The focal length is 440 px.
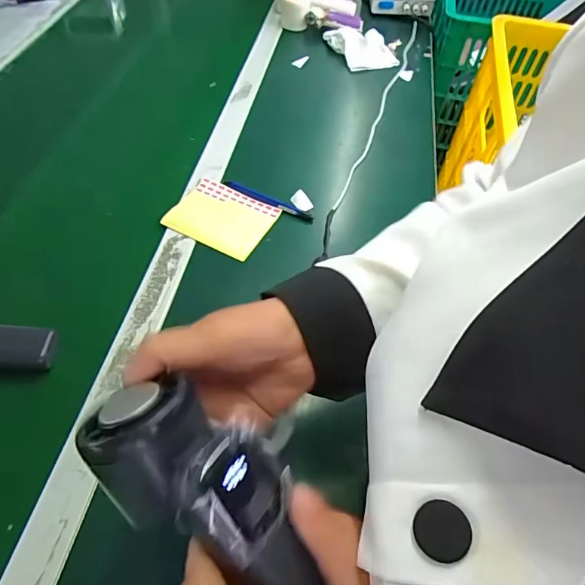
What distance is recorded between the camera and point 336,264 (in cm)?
29.0

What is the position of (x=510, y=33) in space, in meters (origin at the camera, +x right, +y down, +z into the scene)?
(0.390, -0.462, 0.778)

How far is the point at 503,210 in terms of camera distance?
6.91 inches

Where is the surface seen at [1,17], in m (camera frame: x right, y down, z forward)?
(-0.552, -0.522, 0.827)

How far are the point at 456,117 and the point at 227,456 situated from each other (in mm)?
987

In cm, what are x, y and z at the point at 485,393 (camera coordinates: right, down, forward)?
(6.5, 3.4, 14.7)

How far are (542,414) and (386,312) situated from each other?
0.482 feet

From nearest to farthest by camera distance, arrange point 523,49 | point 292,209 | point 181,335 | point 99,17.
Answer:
point 181,335 < point 292,209 < point 523,49 < point 99,17

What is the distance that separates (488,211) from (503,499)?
10.9cm

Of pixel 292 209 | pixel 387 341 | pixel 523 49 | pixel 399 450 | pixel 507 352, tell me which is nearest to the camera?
pixel 507 352

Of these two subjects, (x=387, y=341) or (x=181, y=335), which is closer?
(x=387, y=341)

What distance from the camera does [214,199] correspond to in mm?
578

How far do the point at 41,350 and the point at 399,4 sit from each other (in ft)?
3.031

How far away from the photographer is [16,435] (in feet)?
2.380

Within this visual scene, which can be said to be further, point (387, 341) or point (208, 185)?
point (208, 185)

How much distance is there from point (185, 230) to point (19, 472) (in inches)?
20.33

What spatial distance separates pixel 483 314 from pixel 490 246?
0.109 ft

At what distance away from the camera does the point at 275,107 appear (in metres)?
0.700

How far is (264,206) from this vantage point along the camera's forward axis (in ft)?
1.881

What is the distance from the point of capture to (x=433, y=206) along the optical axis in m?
0.314

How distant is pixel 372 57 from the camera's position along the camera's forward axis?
800mm

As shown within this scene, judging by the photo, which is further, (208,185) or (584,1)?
(584,1)

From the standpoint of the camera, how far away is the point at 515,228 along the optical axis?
0.555ft
